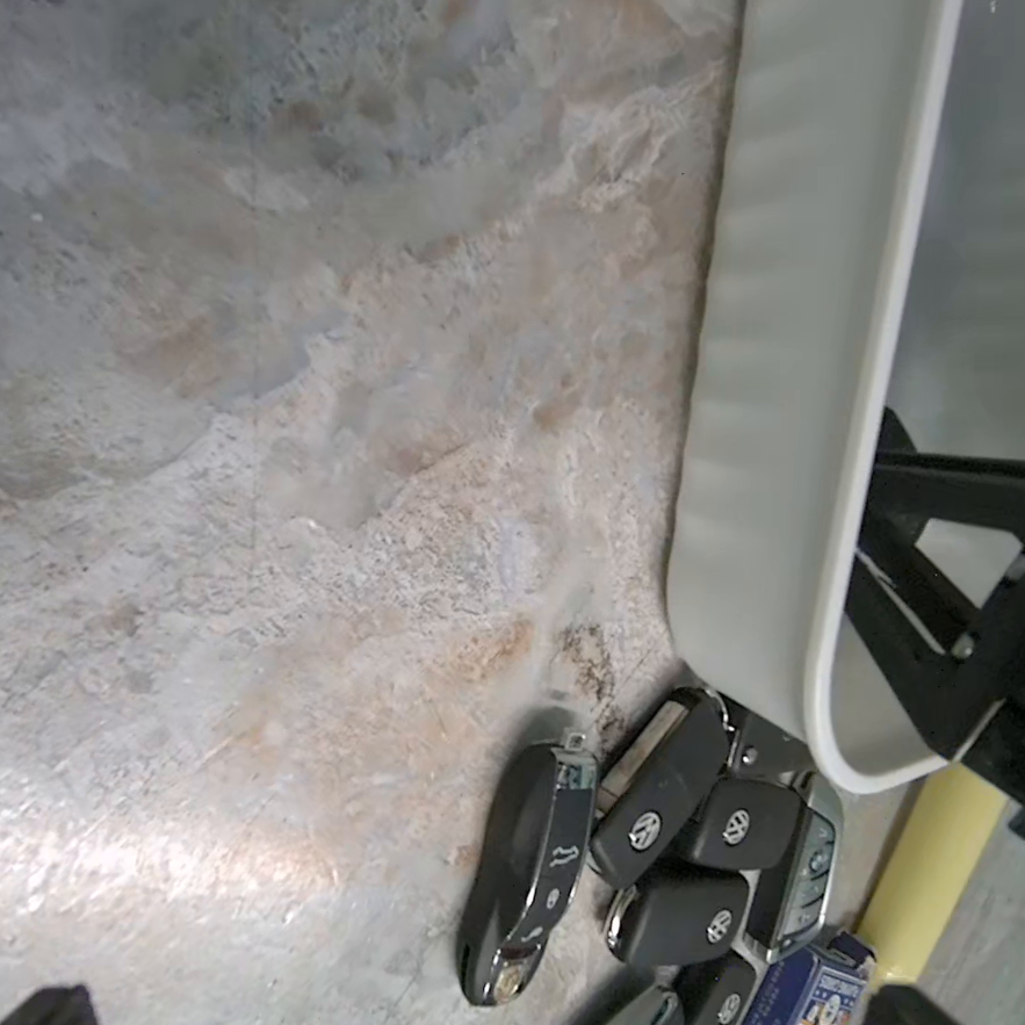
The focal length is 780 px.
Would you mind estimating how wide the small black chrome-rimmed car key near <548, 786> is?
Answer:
1.1 in, roughly.
